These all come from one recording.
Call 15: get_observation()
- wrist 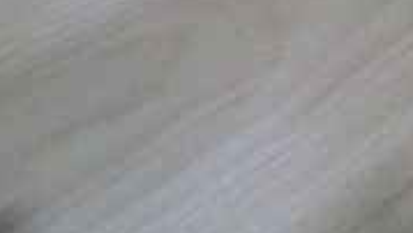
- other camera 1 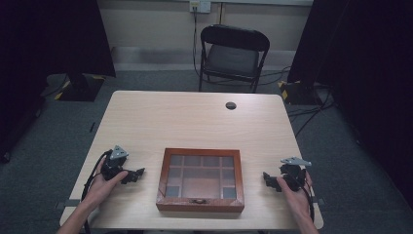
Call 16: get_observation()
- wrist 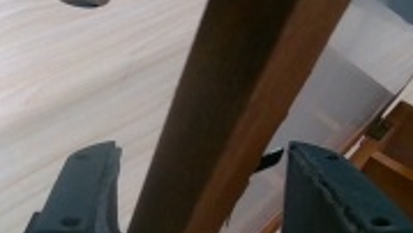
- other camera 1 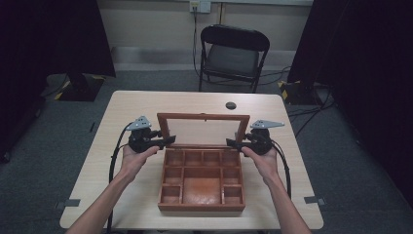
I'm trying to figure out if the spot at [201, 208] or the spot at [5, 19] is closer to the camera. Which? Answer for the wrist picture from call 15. spot at [201, 208]
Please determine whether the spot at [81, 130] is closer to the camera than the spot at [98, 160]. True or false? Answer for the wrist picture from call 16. false
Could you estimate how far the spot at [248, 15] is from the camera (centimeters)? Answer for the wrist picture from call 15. 13.6
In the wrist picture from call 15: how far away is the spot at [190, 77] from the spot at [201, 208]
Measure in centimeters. 3.4
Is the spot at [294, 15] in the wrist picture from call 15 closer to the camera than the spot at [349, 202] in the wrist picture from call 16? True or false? false
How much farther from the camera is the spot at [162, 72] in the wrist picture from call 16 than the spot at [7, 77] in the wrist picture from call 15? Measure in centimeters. 25.3
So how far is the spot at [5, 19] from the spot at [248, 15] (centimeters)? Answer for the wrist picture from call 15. 6.4
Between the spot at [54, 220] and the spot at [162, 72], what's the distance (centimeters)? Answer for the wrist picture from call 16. 30.6
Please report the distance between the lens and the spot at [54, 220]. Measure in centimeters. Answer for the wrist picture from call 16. 7.1
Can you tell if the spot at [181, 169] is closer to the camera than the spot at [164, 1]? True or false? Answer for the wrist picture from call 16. true
